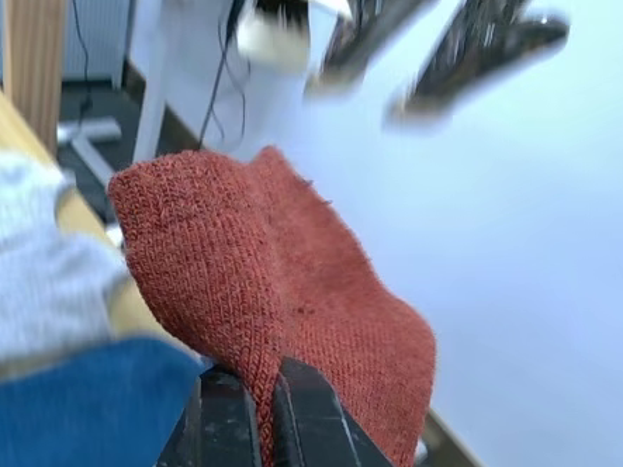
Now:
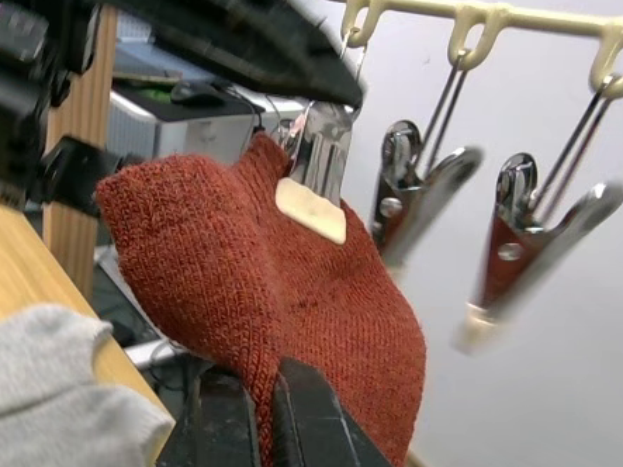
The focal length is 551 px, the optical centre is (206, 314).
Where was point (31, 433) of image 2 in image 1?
out of view
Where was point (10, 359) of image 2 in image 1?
out of view
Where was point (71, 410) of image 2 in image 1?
[32, 256]
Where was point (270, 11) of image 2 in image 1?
out of view
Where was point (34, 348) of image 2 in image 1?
out of view
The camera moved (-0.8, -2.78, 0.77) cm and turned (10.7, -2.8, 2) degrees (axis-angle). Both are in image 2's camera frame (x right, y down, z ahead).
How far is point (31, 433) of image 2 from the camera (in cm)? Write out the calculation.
In image 1: out of view, so can't triangulate
Depth: about 32.4 cm
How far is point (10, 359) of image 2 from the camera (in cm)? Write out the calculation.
In image 1: out of view, so can't triangulate
Depth: about 36.9 cm
